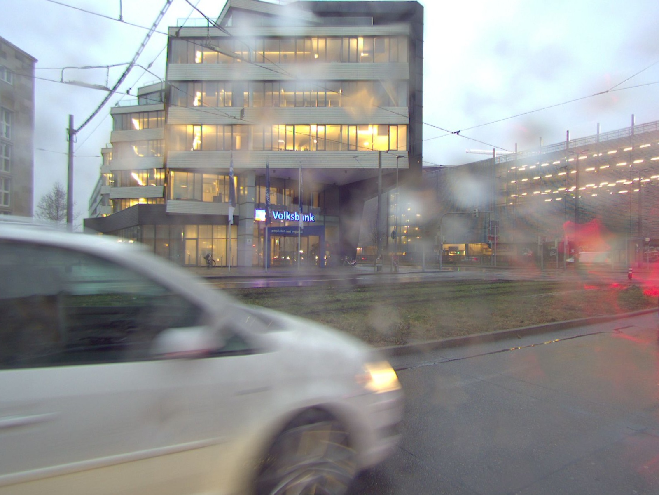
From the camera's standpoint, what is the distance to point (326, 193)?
45693 mm

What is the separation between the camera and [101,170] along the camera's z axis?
74137 mm

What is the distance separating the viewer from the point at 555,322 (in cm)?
842

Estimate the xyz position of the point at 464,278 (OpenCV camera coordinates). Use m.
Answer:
(7.23, 1.59, 22.03)

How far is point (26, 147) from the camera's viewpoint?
3031 centimetres

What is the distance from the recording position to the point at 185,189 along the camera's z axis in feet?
117

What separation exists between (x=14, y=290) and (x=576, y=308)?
1152 centimetres

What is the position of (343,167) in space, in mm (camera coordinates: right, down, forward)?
(1156, -6702, 35563)

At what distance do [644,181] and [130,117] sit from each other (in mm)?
87520

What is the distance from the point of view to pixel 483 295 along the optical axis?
12.9 m

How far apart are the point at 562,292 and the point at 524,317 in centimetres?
698

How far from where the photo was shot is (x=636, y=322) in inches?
366

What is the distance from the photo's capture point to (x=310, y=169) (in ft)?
120

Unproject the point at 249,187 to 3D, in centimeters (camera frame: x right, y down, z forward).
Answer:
(-710, -506, 3561)

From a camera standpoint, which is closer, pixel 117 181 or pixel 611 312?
pixel 611 312

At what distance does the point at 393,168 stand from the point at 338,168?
4872mm

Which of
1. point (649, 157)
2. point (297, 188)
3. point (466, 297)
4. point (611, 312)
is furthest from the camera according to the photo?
point (649, 157)

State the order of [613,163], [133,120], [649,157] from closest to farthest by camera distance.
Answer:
[133,120], [649,157], [613,163]

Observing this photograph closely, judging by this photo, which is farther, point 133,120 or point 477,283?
point 477,283

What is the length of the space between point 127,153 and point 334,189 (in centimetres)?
2940

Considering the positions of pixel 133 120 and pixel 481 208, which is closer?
pixel 133 120

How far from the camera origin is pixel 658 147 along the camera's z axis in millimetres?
68779

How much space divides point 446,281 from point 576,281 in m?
6.10
